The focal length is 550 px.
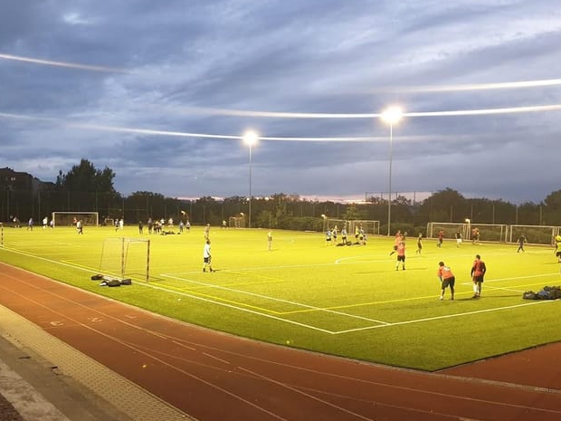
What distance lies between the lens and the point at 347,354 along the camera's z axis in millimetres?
11739

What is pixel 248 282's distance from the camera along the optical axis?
23.8 meters

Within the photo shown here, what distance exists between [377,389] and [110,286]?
14.5 metres

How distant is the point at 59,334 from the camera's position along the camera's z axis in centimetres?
1335

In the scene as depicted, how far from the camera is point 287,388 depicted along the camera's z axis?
366 inches

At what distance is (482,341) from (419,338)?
1469 mm

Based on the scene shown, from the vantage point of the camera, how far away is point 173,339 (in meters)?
12.9

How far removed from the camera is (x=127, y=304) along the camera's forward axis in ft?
57.6

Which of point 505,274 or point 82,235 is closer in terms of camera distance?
point 505,274

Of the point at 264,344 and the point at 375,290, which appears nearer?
the point at 264,344

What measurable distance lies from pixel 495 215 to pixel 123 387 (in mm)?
69179

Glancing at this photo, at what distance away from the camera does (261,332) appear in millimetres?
13773

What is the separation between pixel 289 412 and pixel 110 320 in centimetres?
841

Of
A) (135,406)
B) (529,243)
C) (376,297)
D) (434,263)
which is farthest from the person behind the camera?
(529,243)

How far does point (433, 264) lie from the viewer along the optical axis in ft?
108

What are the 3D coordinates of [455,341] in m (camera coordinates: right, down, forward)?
(4.17, 3.14, 13.00)

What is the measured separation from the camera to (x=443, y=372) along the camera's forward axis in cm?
1046

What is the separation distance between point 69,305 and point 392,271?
1731cm

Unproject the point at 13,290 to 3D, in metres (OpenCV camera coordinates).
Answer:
(-10.00, 2.99, 20.41)

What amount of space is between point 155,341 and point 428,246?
41.6 m

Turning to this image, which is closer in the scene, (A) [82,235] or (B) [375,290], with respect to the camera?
(B) [375,290]

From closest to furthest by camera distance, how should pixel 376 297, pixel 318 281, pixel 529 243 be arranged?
1. pixel 376 297
2. pixel 318 281
3. pixel 529 243

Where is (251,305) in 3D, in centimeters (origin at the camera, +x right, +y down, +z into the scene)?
(-94, 313, 1792)
